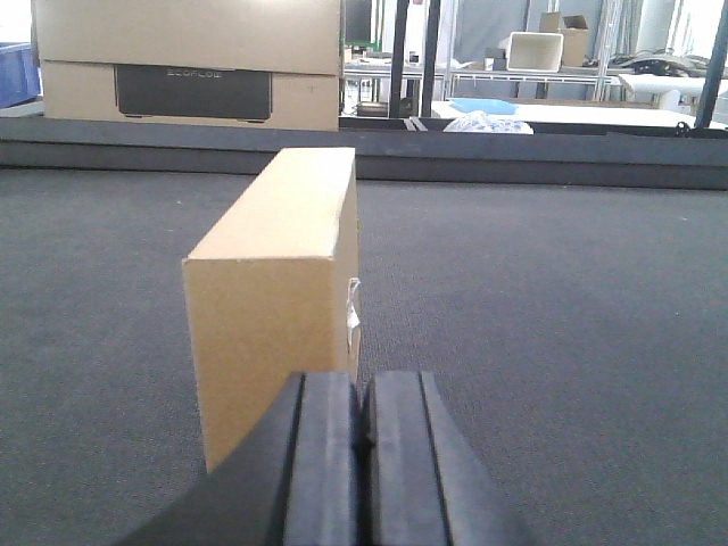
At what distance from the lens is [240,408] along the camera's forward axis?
0.223 metres

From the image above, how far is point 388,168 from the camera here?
932mm

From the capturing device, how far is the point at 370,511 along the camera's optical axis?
0.258 ft

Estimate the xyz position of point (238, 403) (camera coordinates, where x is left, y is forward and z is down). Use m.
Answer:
(0.046, 0.222, 0.060)

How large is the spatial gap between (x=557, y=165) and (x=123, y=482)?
0.834 m

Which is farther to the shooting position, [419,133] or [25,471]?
[419,133]

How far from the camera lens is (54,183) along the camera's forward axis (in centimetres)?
84.1

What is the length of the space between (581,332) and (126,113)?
29.97 inches

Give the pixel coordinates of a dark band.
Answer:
(196, 93)

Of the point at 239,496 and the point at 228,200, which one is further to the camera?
the point at 228,200

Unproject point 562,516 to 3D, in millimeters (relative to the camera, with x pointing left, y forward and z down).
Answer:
(-106, 290, 135)

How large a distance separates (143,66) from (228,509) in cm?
92.5

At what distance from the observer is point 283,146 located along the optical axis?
0.904 meters

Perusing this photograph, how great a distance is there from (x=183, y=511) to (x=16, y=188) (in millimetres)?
880

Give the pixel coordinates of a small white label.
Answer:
(350, 308)

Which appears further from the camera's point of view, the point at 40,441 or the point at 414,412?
the point at 40,441

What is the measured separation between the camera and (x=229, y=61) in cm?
88.6

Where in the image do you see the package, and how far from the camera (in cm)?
[274,296], 20.7 cm

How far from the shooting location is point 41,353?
1.359 feet

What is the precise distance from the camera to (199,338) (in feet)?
0.694
